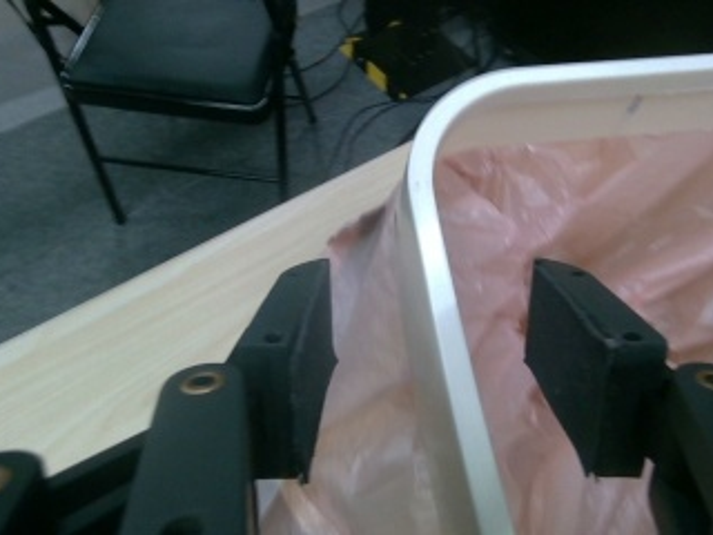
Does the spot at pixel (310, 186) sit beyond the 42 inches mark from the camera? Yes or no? Yes.
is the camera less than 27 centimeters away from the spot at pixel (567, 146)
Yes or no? Yes.
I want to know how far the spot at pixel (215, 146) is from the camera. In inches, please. About 54.9 inches.
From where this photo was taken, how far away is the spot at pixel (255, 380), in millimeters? About 73 millimeters.
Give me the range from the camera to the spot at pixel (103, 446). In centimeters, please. About 38.9 centimeters.
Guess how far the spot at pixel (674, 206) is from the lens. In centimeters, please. About 18.5 centimeters.
